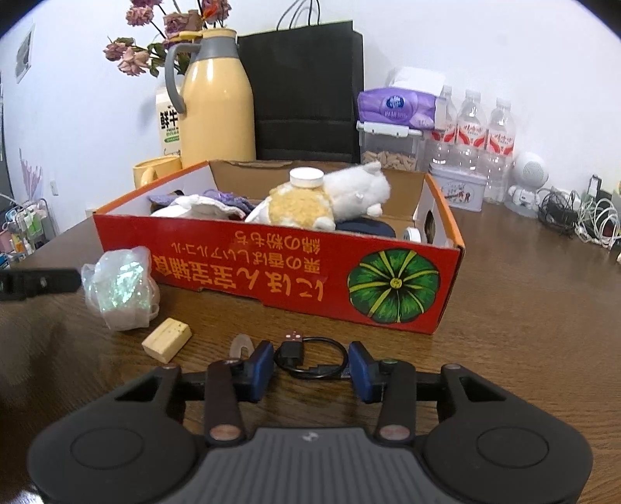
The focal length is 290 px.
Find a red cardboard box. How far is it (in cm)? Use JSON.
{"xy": [372, 280], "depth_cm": 18.1}
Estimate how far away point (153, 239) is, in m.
0.215
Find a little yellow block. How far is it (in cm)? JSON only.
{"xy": [171, 335], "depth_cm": 17.6}
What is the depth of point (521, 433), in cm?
4.6
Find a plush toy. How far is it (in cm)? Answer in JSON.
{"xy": [313, 200], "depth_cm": 21.9}
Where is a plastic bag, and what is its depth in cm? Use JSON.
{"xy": [121, 291], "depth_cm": 16.8}
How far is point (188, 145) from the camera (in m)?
0.422
